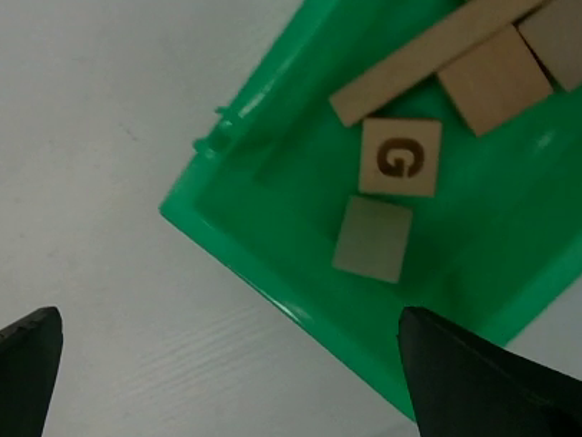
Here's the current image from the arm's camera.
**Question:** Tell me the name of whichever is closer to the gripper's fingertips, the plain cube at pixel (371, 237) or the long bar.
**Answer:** The plain cube.

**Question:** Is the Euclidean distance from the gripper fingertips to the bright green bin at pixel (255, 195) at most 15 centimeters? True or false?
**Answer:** True.

